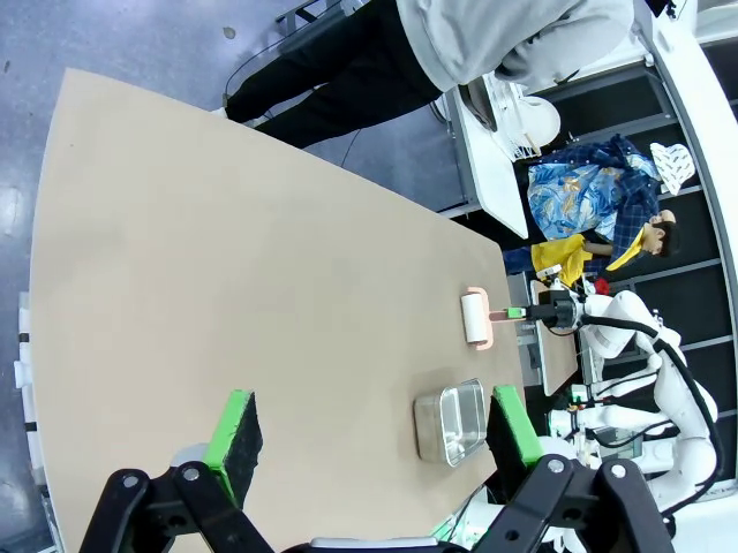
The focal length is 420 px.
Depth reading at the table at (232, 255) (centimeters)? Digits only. 42.0
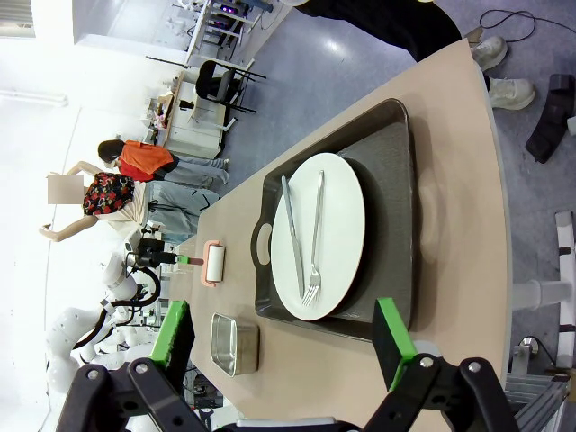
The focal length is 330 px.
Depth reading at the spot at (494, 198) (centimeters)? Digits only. 27.0
